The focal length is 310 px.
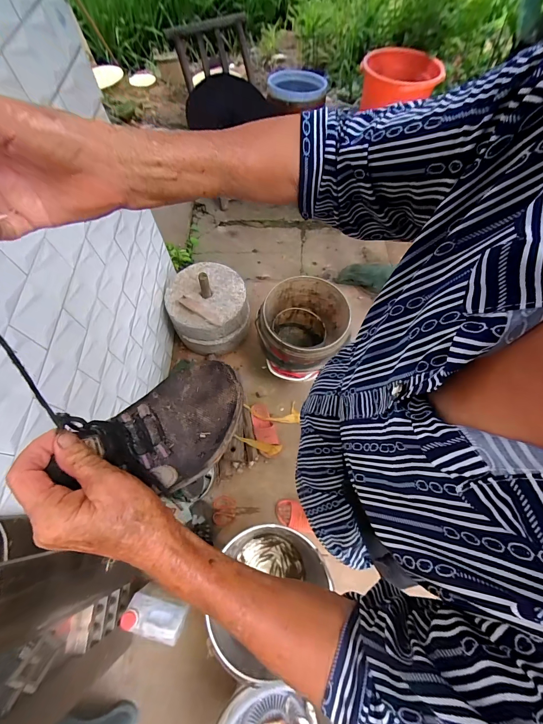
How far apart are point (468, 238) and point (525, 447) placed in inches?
5.21

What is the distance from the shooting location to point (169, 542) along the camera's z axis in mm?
219

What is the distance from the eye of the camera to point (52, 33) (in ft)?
1.966

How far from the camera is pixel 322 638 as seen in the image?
0.222 m

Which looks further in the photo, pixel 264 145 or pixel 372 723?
pixel 264 145

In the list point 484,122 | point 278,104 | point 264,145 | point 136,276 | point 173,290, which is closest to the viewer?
point 484,122

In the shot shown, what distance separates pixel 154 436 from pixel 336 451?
0.209 metres

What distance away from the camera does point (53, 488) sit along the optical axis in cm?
20.1

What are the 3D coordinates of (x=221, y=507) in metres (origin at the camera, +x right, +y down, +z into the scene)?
(-0.178, 0.522, 1.094)

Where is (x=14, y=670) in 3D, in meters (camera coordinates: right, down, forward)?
(-0.443, 0.532, 0.528)

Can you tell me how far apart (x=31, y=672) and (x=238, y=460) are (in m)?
0.696

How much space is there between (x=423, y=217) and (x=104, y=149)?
242mm

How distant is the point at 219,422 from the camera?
0.895 ft

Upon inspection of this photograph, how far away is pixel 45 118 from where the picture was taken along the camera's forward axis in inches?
7.30

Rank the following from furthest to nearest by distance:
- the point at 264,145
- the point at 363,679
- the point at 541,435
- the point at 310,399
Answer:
the point at 310,399, the point at 264,145, the point at 363,679, the point at 541,435

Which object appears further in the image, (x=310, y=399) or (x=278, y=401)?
(x=278, y=401)

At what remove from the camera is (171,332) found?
130.1 centimetres

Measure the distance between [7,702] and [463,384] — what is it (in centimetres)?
84.2

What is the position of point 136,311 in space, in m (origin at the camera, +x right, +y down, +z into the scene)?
(-0.439, -0.164, 0.998)

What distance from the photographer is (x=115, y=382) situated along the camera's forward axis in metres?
0.853

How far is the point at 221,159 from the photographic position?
249 mm

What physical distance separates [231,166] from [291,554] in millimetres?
1117

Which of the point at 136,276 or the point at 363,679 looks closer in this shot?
the point at 363,679
